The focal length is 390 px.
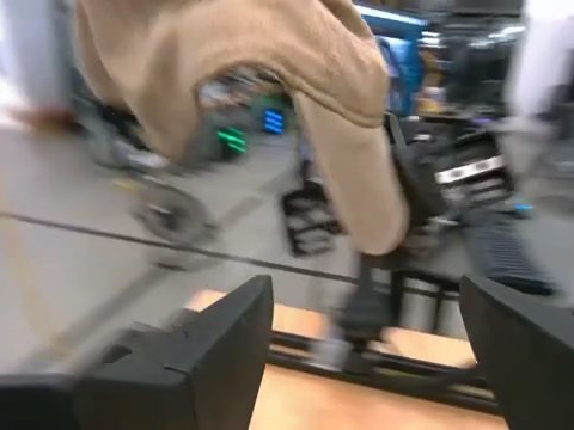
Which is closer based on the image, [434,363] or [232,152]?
[434,363]

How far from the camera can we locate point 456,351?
28.84 inches

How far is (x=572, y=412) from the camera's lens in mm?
59

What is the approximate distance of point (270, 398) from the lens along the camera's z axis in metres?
0.648

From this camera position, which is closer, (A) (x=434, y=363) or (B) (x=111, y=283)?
(A) (x=434, y=363)

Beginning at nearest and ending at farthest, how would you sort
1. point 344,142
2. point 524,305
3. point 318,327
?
point 524,305
point 344,142
point 318,327

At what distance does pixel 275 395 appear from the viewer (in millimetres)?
653

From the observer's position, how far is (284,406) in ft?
2.071

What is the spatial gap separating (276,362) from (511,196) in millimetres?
545

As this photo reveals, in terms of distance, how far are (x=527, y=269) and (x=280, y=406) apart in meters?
0.635

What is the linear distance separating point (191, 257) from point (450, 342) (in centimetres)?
239.5

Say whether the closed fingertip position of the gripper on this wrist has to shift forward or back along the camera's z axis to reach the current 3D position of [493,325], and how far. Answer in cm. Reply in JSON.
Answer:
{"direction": "back", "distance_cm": 2.4}

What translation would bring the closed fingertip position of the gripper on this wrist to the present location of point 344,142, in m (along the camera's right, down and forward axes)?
(0.022, -0.074, 0.176)

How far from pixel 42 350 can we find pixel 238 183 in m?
2.814

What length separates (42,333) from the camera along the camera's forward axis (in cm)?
213.4

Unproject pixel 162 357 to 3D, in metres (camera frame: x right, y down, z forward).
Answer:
(-0.020, 0.023, 0.065)

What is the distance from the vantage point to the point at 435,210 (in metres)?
0.286

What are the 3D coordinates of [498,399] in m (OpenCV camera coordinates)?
(0.048, 0.042, 0.083)

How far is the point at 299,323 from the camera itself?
829 mm

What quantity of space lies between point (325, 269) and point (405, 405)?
6.969 ft

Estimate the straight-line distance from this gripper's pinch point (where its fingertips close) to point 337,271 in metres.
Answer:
2.675

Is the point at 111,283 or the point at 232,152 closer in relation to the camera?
the point at 111,283

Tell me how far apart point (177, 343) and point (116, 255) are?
3.129 metres

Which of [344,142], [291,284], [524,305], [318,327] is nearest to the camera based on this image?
[524,305]

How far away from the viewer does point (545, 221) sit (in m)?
1.165

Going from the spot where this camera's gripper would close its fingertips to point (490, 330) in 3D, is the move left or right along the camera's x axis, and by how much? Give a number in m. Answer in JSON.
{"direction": "right", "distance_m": 0.026}

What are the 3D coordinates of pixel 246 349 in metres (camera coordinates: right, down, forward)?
(-0.008, 0.029, 0.084)
